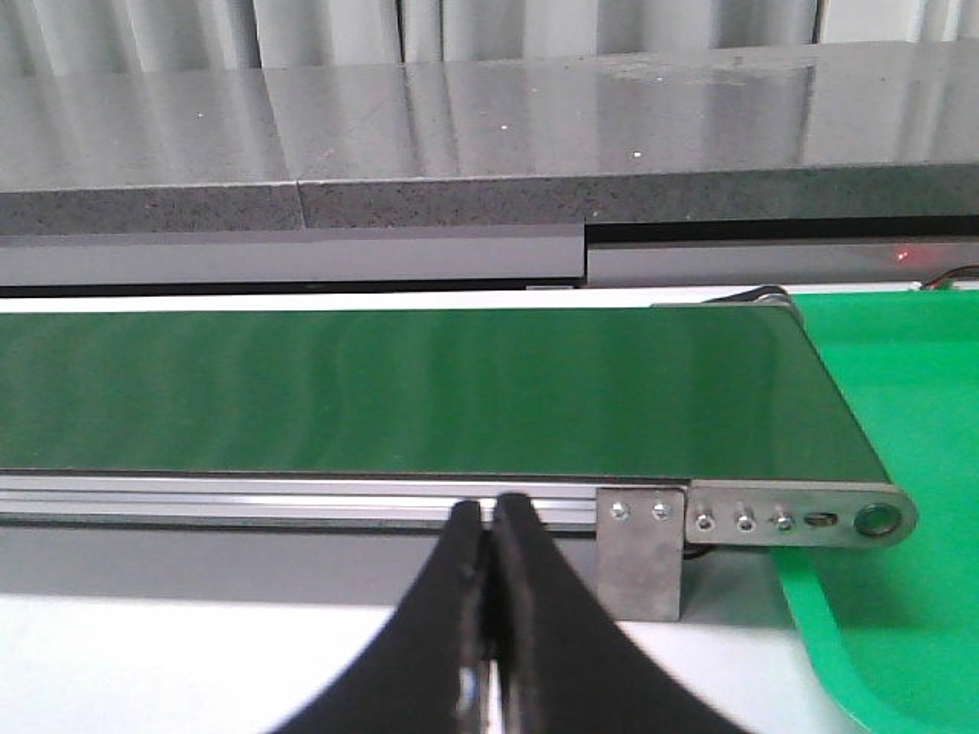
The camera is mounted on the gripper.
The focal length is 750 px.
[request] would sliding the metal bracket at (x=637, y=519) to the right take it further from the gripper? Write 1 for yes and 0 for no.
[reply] 1
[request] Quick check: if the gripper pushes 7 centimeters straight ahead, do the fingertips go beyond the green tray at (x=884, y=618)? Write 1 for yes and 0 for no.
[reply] 0
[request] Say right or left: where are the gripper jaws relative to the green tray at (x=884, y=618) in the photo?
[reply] left
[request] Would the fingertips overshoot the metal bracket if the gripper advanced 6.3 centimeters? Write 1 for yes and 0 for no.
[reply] 0
